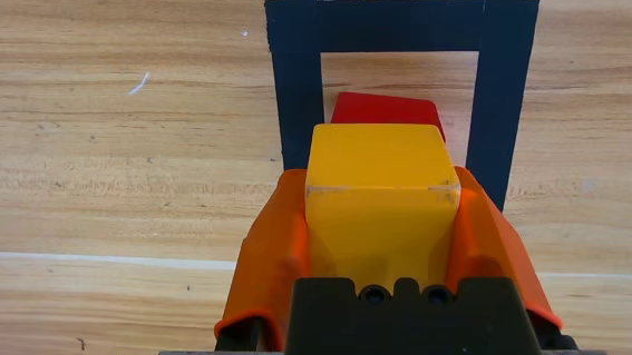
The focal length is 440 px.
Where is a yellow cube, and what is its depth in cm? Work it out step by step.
Position in the image: (382, 194)
Edges: (305, 207), (457, 207)
Apparent span = 457 - 305 = 152 px
True span: about 4.1 cm
Depth = focal length * true span / apparent span = 440 * 4.1 / 152 = 11.9 cm
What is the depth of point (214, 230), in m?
0.219
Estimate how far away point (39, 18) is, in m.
0.175
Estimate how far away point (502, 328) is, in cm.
7.4
